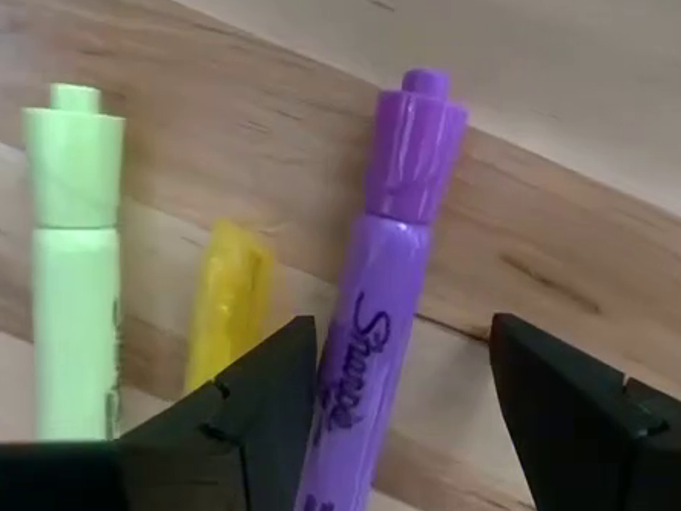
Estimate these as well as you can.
Depth reading at the purple marker at pixel [384, 280], in mm? Number only. 98
Which one is less deep in the scene, the spot at pixel [557, 365] or the light green marker at pixel [69, 264]? spot at pixel [557, 365]
Is the spot at pixel [580, 174] nearer than 300 mm to the camera or not? yes
Along the viewing direction, how far away is the spot at pixel [614, 109], in mm? Number only. 105
How much distance lies between the spot at pixel [580, 174] and the purple marker at pixel [384, 280], point to point, in mm? Number only. 51
Compute the depth of the spot at pixel [666, 364] in camera coordinates. (Unit: mm) Number only. 112
Looking at this photo, would you say the spot at pixel [595, 335] is nearer to the camera than the spot at pixel [301, 339]? no
How far does the spot at pixel [660, 152] lie from the point of view of this shot, in mm? Number only. 105
